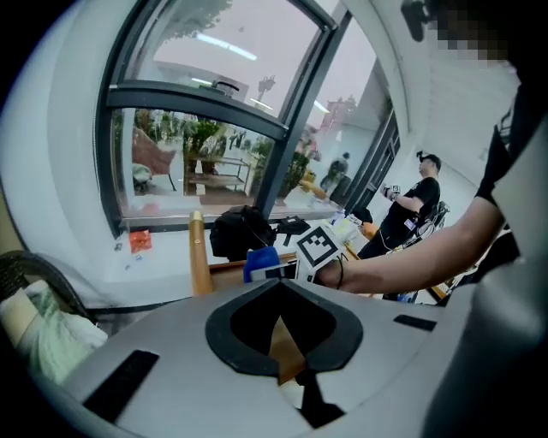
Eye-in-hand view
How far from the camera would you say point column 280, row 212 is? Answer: Approx. 121.9 cm.
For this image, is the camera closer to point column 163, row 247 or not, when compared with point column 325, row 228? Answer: No.
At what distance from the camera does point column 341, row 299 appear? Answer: Approx. 6.6 cm.
